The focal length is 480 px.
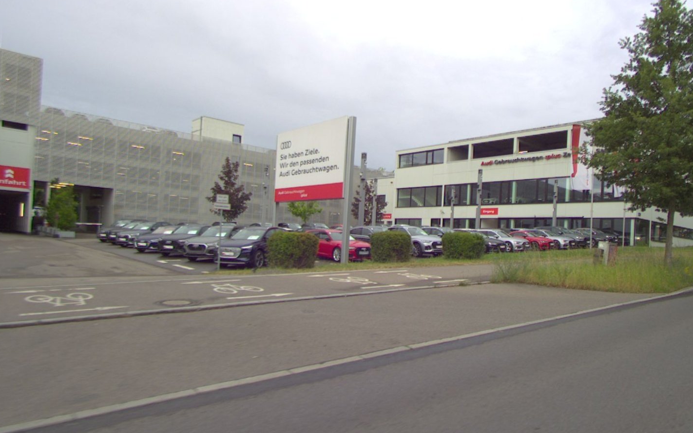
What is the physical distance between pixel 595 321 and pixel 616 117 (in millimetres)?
12086

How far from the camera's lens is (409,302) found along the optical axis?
9.65 meters

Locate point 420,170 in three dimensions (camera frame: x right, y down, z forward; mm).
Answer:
(9667, -5687, 62917)

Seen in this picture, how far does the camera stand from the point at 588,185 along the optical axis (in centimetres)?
2999

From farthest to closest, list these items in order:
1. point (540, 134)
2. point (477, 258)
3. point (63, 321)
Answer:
1. point (540, 134)
2. point (477, 258)
3. point (63, 321)

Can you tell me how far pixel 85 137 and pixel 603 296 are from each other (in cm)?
5497

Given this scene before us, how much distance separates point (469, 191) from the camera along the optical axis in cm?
5674

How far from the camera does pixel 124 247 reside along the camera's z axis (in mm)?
28952

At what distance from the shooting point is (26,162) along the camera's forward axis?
50.0 meters

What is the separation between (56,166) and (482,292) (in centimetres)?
5285

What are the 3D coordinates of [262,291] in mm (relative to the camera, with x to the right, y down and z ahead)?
(-1698, 1478, 9786)

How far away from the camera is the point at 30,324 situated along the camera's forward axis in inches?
261

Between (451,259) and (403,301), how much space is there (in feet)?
33.3

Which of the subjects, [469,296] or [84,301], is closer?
[84,301]

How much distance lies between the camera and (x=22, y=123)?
174 feet

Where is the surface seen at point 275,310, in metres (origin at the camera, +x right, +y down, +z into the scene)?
(-1.20, 1.55, 8.22)

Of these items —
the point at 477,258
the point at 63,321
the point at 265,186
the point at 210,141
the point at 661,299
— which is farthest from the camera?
the point at 210,141

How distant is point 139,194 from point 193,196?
637 cm

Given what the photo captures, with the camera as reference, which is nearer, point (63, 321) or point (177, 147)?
point (63, 321)

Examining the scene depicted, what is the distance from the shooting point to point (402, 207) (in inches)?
2558

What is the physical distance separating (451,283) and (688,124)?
1103 cm

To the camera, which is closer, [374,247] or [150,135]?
[374,247]

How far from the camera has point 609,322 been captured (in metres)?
8.42
